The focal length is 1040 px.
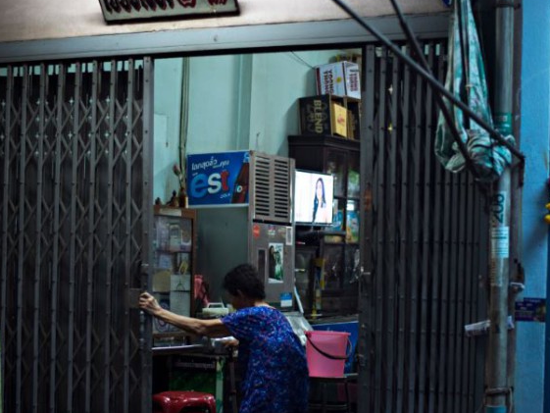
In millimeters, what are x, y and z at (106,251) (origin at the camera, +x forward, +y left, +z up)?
(6925, 1121, -300)

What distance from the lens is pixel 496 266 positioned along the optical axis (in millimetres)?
5273

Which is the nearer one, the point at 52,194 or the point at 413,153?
the point at 413,153

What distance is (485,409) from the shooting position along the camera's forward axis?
207 inches

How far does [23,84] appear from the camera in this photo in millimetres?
7281

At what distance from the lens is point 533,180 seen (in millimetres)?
5604

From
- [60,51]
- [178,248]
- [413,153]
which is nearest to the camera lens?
[413,153]

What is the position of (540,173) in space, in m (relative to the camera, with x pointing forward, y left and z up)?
(5.59, -1.43, 0.18)

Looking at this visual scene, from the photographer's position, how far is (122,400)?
6.80 m

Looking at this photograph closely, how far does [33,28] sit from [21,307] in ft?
6.33

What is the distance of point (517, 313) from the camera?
18.4 feet

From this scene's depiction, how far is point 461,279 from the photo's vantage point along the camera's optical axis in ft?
19.2

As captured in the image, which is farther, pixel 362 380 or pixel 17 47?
pixel 17 47

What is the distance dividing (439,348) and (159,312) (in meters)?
1.77

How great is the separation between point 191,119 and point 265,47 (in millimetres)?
4280

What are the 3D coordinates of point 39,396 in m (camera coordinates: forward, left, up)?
(7.06, 1.59, -1.29)

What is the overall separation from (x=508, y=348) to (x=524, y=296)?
296 mm

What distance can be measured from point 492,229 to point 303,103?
7156 millimetres

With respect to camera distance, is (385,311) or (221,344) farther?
(221,344)

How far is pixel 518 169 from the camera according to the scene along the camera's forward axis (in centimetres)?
557

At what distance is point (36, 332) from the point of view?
23.3ft

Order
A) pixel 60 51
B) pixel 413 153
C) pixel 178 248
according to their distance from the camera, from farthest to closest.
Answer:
pixel 178 248, pixel 60 51, pixel 413 153

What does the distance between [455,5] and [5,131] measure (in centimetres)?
337
